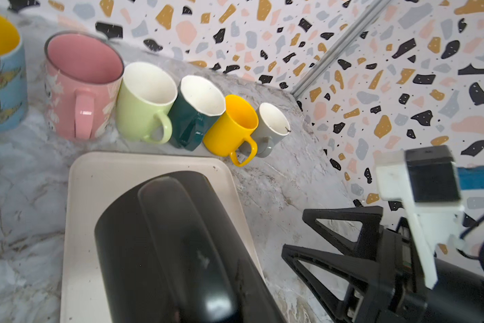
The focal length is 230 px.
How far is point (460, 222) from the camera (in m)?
0.167
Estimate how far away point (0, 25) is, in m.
0.263
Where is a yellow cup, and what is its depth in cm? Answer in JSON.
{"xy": [235, 126], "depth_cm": 41.2}
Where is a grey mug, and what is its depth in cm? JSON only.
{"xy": [272, 130], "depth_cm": 44.9}
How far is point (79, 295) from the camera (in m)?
0.251
